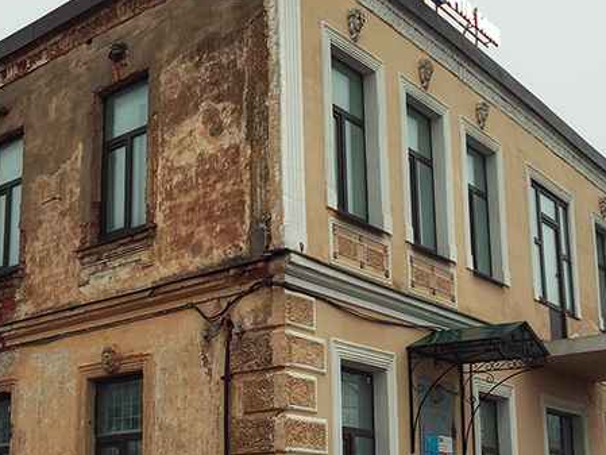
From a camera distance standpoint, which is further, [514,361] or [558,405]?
[558,405]

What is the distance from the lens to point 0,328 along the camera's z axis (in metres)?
12.2

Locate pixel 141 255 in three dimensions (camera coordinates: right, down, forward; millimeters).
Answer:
(-1809, 315, 10725)

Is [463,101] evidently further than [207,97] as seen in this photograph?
Yes

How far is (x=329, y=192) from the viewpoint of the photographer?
10.3 m

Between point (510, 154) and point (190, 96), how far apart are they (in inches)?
236

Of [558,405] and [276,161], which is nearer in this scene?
[276,161]

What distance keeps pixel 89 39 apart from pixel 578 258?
9246 mm

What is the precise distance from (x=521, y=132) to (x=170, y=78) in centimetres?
651

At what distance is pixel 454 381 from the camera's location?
38.7ft

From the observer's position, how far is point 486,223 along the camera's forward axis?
14.0 meters

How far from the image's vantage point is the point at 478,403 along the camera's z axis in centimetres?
1215

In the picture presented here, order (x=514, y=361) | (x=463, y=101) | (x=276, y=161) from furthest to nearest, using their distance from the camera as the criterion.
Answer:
(x=463, y=101)
(x=514, y=361)
(x=276, y=161)

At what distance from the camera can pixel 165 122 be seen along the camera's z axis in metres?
10.9

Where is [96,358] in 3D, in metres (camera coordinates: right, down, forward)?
(-2.34, 1.48, 10.82)

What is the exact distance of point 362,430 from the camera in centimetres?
1035

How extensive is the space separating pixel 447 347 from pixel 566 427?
5061 millimetres

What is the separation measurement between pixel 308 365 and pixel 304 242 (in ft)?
3.98

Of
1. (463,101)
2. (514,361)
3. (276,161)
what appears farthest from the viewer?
(463,101)

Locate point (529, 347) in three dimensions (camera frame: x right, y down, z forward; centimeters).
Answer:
(269, 144, 1173)

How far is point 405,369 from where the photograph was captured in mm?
10930

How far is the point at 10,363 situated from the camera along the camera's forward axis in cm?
1198

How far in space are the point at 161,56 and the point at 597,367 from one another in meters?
8.07
